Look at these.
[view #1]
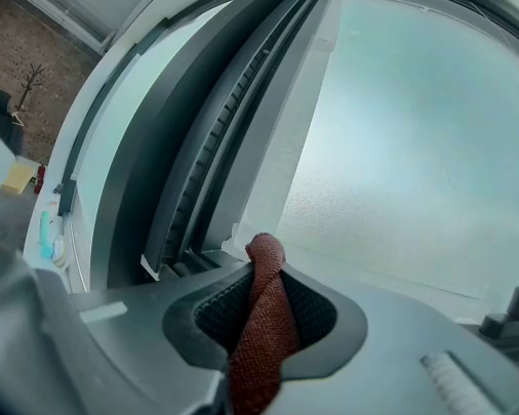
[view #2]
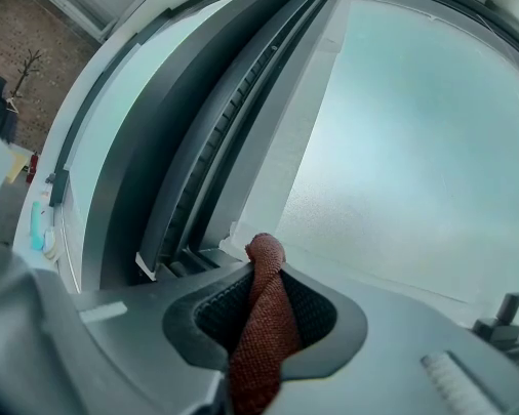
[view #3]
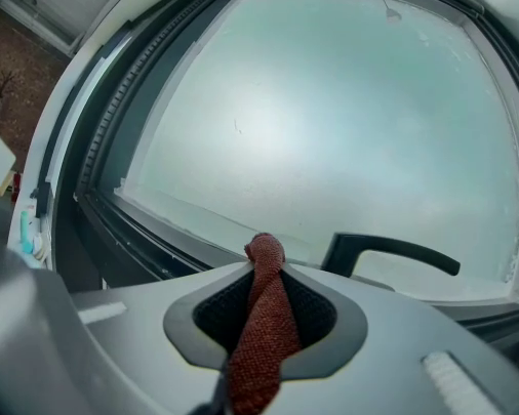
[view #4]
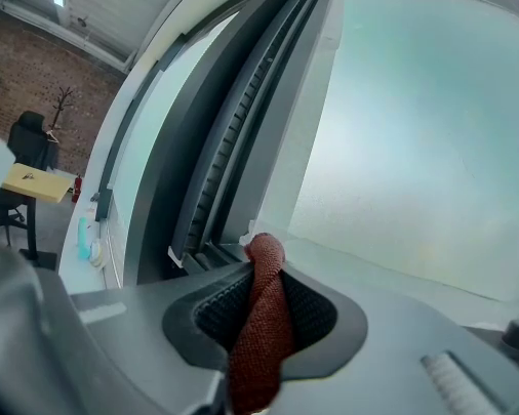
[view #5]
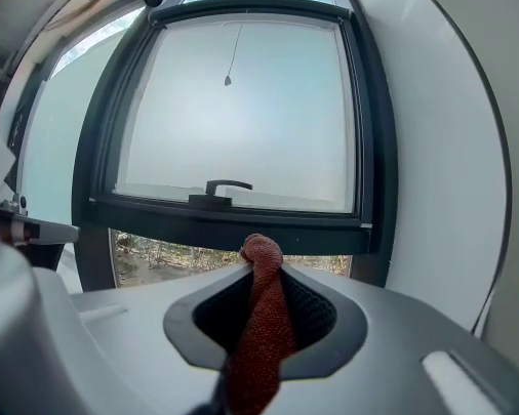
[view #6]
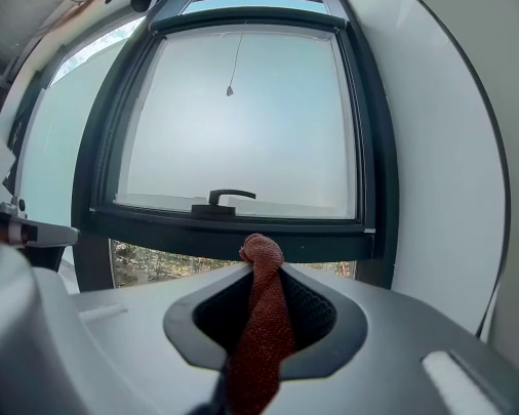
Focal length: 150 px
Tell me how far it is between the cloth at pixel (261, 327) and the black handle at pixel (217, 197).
345 millimeters.
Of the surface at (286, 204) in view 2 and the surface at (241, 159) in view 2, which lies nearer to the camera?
The surface at (241, 159) in view 2.
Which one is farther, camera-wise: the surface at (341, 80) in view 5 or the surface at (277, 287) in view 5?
The surface at (341, 80) in view 5.
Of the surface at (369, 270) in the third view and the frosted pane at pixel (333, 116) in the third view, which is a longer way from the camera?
The frosted pane at pixel (333, 116) in the third view.
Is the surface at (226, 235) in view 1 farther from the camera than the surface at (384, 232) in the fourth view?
Yes.
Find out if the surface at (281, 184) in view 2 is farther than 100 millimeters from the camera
Yes.
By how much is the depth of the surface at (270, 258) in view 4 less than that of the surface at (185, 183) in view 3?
112 millimeters.
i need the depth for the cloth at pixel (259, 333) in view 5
90 millimeters.
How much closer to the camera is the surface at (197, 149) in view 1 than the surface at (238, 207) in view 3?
65 millimeters.
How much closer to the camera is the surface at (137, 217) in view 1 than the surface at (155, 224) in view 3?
63 millimeters.
